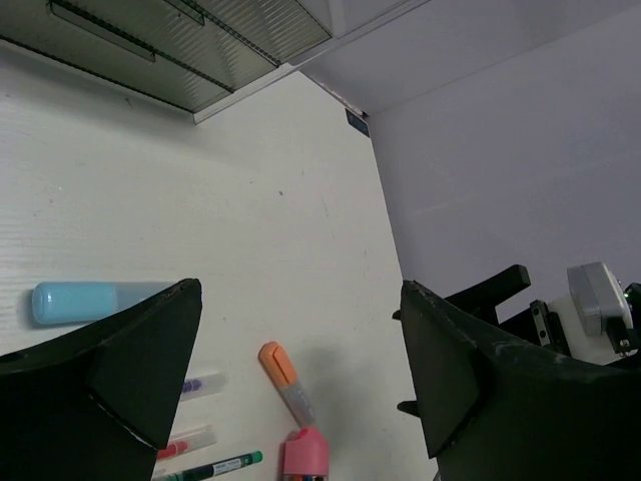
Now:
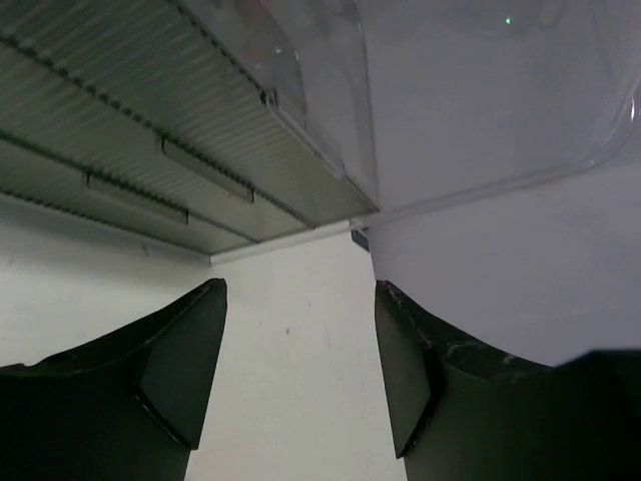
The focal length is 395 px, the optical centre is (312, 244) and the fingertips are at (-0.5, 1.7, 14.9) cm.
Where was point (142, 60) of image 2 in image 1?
out of view
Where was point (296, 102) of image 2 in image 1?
out of view
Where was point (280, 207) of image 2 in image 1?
[234, 36]
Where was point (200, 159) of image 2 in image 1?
out of view
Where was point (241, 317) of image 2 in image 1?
[230, 172]
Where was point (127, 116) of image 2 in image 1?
out of view
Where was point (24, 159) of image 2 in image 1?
out of view
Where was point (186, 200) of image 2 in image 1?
[146, 30]
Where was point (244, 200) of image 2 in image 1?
[195, 21]
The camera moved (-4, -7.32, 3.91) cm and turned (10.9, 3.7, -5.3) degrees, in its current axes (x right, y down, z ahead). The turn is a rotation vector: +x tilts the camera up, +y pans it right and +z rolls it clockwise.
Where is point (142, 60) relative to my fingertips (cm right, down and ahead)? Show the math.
Same point in image 1: out of view, so can't triangulate
Estimated depth: about 13.4 cm
Right of the camera = (x - centre x) * depth / focal length = (142 - 312) * 13.4 / 395 = -5.8 cm
Down from the camera = (y - centre y) * depth / focal length = (60 - 244) * 13.4 / 395 = -6.2 cm
Offset = (right, down, depth) - fingertips = (-5.8, -6.2, 13.4) - (-0.5, 1.7, 14.9) = (-5.3, -7.9, -1.5) cm
Is that point where the fingertips would close? no
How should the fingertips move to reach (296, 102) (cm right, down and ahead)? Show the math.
Same point in image 1: out of view, so can't triangulate
Estimated depth: about 18.3 cm
Right of the camera = (x - centre x) * depth / focal length = (296 - 312) * 18.3 / 395 = -0.7 cm
Down from the camera = (y - centre y) * depth / focal length = (102 - 244) * 18.3 / 395 = -6.6 cm
Offset = (right, down, depth) - fingertips = (-0.7, -6.6, 18.3) - (-0.5, 1.7, 14.9) = (-0.2, -8.3, 3.4) cm
Is that point where the fingertips would close? no
